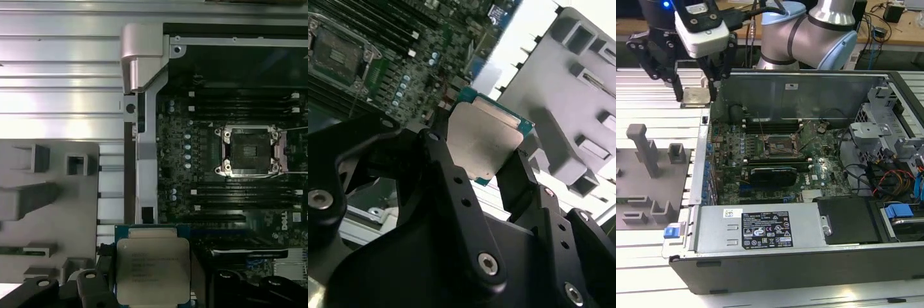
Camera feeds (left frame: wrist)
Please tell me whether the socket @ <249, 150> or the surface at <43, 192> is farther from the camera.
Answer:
socket @ <249, 150>
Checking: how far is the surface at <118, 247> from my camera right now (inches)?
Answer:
5.6
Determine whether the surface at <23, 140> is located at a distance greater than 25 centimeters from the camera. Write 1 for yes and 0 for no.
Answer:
1
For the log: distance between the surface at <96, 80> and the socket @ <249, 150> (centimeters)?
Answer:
24.8
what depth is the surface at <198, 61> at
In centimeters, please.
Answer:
27.8
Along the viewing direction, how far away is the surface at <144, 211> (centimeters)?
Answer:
21.5
